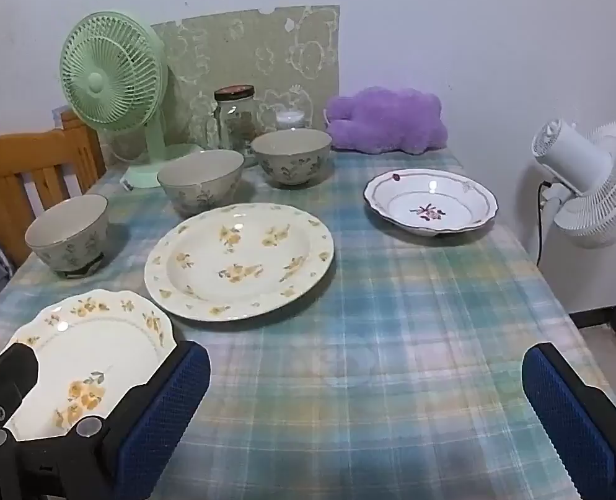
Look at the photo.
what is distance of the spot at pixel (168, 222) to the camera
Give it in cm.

about 53.1 centimeters

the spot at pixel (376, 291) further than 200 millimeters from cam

yes

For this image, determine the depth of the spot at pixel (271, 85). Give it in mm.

about 709 millimeters

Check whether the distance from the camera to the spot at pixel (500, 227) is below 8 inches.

no

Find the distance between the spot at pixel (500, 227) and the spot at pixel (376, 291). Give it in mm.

about 211 millimeters

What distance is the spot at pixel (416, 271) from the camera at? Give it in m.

about 0.402 meters

